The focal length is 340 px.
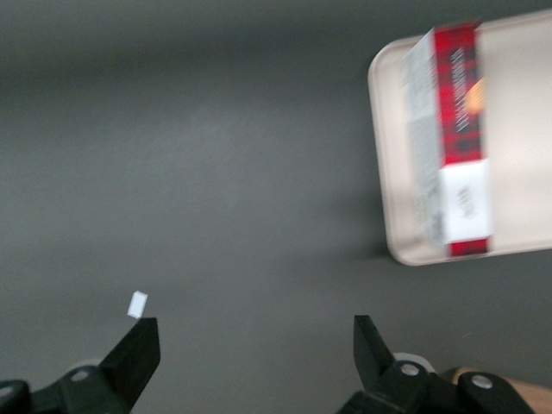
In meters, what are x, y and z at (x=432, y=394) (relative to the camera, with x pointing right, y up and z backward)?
(0.045, -0.054, -0.098)

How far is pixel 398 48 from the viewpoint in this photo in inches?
15.16

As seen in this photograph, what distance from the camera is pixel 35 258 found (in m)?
0.474

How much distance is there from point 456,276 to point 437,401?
378 millimetres

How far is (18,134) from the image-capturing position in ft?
1.459

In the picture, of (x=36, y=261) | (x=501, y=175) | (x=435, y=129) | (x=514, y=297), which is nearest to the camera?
(x=435, y=129)

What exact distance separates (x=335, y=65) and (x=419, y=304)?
0.321m

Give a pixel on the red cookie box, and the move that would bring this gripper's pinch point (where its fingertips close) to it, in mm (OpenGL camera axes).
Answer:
[456, 138], offset (178, 120, -146)

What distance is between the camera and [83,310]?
48.2 centimetres

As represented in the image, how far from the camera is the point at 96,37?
1.361 feet

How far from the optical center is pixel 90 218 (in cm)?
45.6

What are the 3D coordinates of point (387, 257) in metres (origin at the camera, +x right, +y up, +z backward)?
(0.141, -0.059, -0.430)

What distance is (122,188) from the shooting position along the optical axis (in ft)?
1.460

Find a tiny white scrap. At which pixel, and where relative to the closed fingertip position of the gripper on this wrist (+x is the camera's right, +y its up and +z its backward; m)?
[137,304], offset (-0.188, -0.079, -0.309)

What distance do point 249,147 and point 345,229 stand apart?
0.528 ft

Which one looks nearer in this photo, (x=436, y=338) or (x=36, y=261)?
(x=436, y=338)

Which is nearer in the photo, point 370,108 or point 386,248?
point 370,108

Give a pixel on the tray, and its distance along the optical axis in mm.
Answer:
(385, 172), 411 mm

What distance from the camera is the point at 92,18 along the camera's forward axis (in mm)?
411

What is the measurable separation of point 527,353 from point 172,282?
1.581 feet
